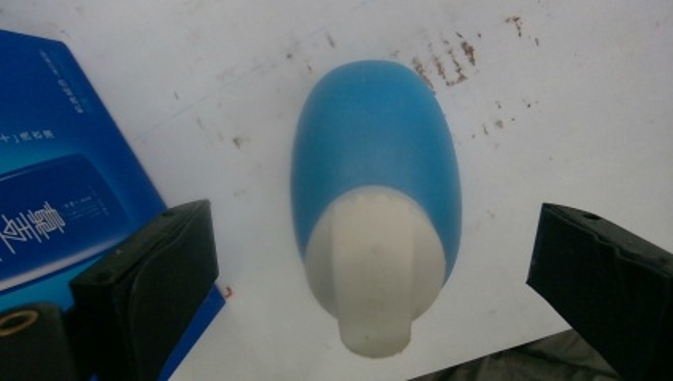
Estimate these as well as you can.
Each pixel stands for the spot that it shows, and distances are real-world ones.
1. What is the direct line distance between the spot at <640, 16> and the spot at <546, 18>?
They're about 5.7 cm apart.
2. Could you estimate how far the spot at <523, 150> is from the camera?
About 24.9 cm.
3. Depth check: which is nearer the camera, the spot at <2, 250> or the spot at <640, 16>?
The nearer one is the spot at <2, 250>.
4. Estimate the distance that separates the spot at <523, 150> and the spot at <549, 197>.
I get 4.3 cm.
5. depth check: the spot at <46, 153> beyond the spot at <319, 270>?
yes
